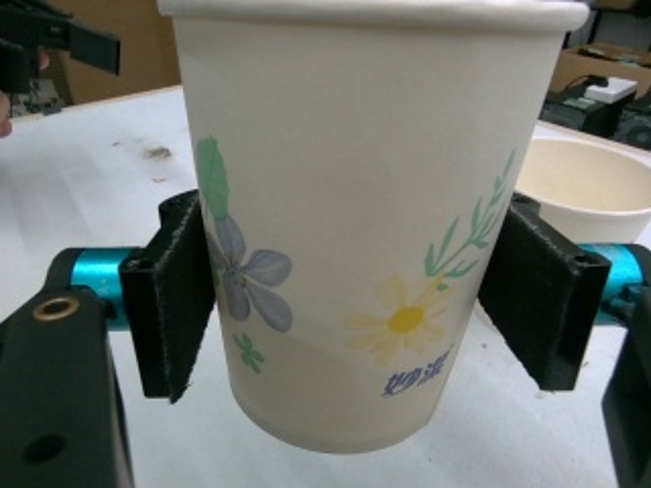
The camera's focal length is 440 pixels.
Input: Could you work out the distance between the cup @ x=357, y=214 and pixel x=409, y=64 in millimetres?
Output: 22 mm.
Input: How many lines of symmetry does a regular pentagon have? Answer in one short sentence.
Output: A regular pentagon has five lines of symmetry.
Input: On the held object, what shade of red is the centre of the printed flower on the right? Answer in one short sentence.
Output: The centre of that flower isn't red; it is yellow.
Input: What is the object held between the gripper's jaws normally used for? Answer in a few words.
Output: Holding drinks
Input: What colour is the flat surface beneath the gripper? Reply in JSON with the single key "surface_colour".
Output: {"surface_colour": "white"}
